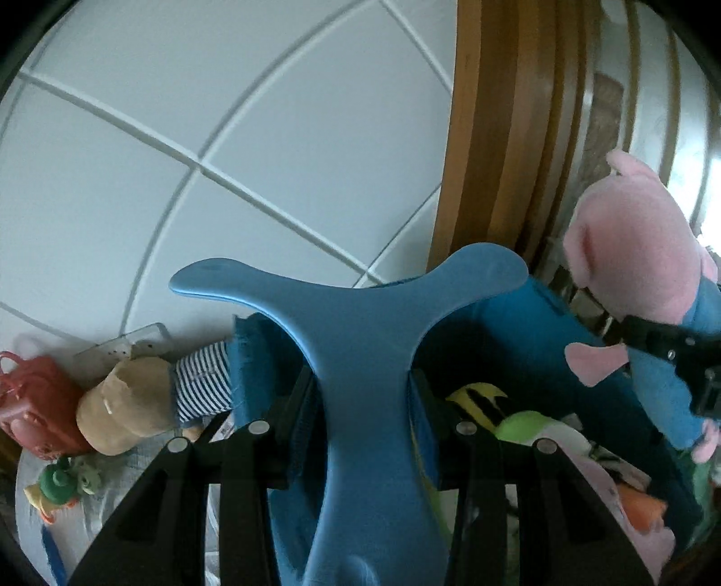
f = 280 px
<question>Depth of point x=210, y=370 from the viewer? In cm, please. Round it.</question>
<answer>about 42 cm</answer>
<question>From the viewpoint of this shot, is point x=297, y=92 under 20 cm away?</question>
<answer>no</answer>
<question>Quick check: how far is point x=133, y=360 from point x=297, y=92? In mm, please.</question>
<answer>about 533 mm</answer>
